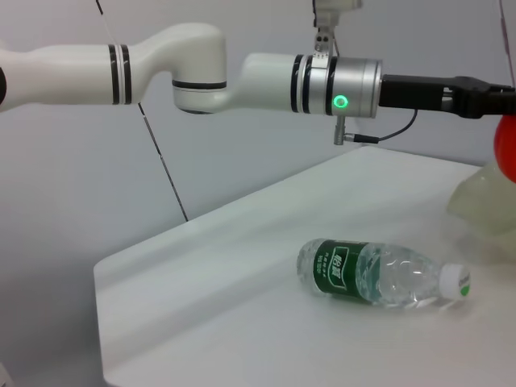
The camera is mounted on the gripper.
> Which of the two, the cap near <454, 278> or the bottle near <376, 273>, is wider in reality?
Options: the cap | the bottle
the bottle
> in this photo, which way does the bottle have to slide to end up at the cap near <454, 278>: right or left?
Options: left | right
right
